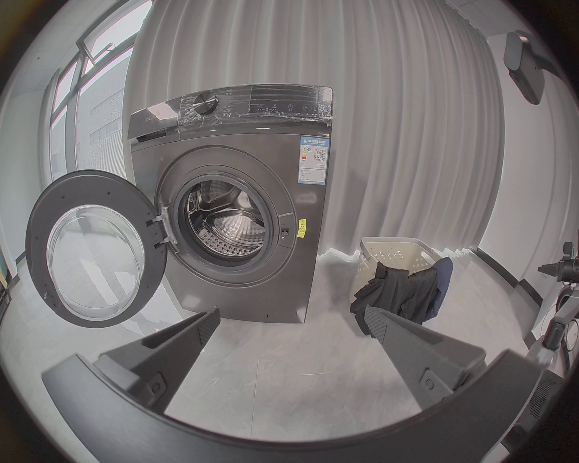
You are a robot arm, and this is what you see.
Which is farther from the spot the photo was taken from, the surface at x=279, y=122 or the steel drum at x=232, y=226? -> The steel drum at x=232, y=226.
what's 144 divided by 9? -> It's 16
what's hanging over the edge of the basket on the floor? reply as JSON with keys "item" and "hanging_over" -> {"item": "dark clothes", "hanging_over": "basket"}
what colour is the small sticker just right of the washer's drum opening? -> The small sticker is yellow.
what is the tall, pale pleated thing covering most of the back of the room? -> It's a curtain.
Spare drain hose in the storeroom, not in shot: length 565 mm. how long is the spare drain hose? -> The spare drain hose is 565 mm long.
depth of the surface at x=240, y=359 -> 18.9 in.
